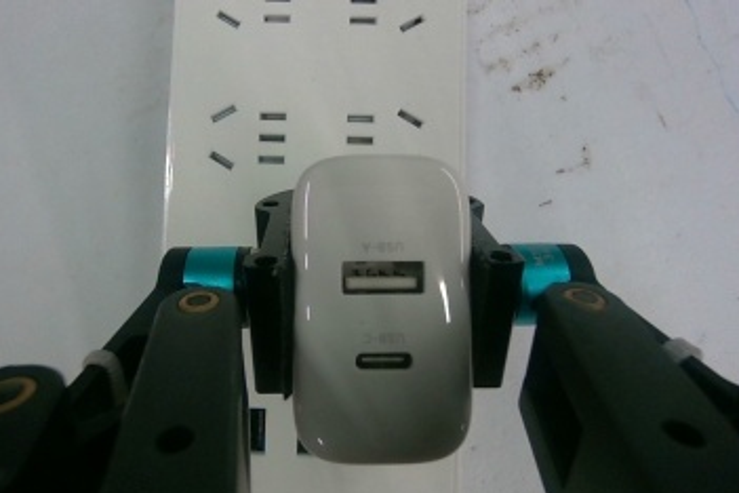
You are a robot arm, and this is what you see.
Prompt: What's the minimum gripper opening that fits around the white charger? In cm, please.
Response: 3.2

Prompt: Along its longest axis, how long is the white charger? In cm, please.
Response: 5.7

